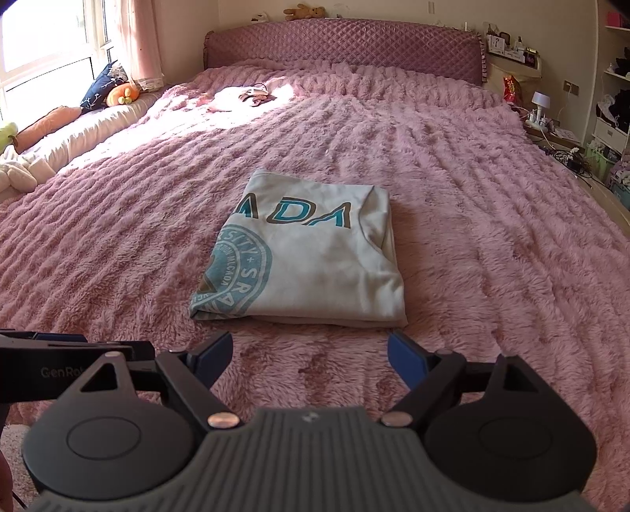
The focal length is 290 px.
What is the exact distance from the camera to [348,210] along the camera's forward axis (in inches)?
16.56

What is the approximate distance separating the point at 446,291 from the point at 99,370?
350 mm

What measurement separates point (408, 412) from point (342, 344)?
0.766 feet

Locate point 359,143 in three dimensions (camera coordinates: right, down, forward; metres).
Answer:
(0.131, -0.325, 0.742)

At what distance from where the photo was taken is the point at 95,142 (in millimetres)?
1009

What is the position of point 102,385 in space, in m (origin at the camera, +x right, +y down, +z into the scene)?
(-0.064, 0.037, 0.069)

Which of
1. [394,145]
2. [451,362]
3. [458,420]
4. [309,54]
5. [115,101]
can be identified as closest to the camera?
[458,420]

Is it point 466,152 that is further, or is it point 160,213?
point 466,152

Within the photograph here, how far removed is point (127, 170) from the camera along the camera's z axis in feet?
2.288

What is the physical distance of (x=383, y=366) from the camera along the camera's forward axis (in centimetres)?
26.7

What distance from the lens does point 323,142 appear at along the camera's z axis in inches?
28.94

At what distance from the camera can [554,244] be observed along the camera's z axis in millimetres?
381

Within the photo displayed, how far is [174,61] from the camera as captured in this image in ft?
4.741

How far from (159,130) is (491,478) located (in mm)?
1299

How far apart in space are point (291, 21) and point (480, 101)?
4.518 ft

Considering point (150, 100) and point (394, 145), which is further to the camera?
point (150, 100)

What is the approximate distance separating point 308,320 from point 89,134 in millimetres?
1397

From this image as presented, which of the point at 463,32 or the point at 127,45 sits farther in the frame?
the point at 463,32

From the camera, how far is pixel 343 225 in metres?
0.387

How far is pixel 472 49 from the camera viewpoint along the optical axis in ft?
4.254

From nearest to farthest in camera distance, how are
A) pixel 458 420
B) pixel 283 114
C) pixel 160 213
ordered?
pixel 458 420 < pixel 160 213 < pixel 283 114

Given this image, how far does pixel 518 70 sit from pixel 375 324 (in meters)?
2.111

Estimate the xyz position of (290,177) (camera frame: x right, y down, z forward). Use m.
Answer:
(-0.037, -0.160, 0.529)
